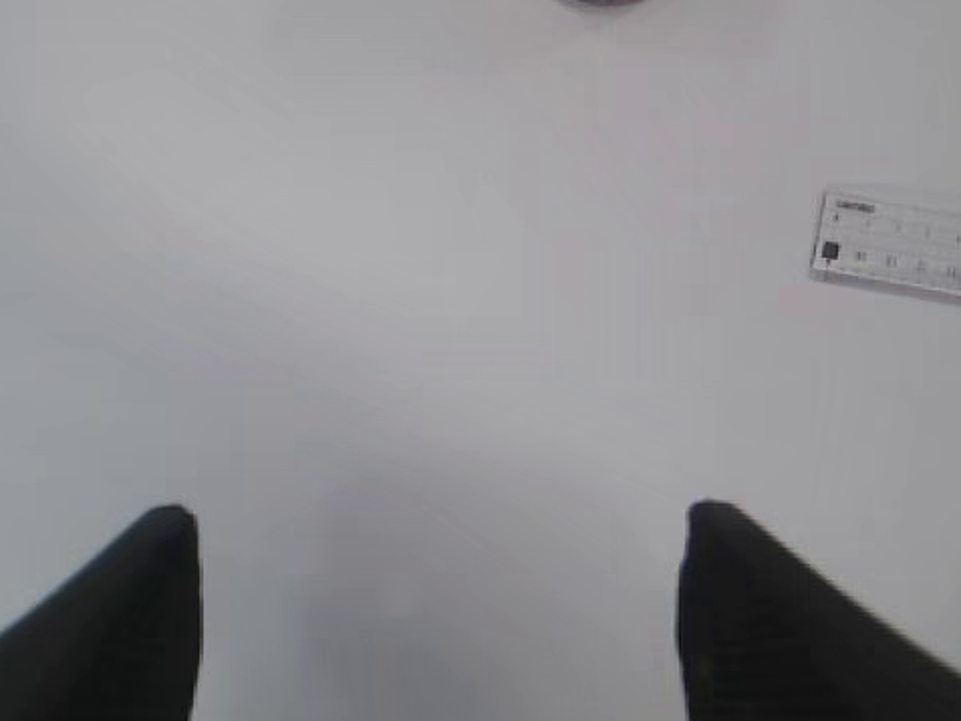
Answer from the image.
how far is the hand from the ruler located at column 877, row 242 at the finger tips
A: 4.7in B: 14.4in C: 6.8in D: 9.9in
D
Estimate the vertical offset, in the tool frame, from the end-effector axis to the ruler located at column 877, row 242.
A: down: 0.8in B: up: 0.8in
A
